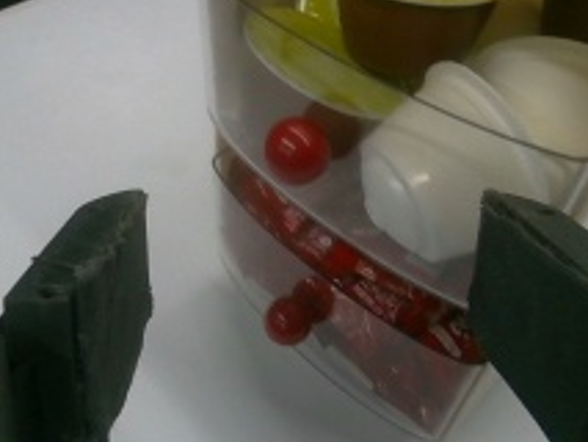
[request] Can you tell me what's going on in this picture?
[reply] Dark gripper fingers are held in front of a clear plastic drawer unit with round red knobs, which stands on a white surface and holds white cup-like items and shiny red wrapped pieces.
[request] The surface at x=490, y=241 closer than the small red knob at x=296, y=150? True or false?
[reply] true
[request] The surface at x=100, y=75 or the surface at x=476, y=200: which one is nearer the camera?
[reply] the surface at x=476, y=200
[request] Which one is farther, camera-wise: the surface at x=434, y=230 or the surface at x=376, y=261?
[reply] the surface at x=376, y=261
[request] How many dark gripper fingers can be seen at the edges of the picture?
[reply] Two
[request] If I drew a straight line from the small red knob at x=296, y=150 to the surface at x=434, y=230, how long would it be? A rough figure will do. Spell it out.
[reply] four centimetres
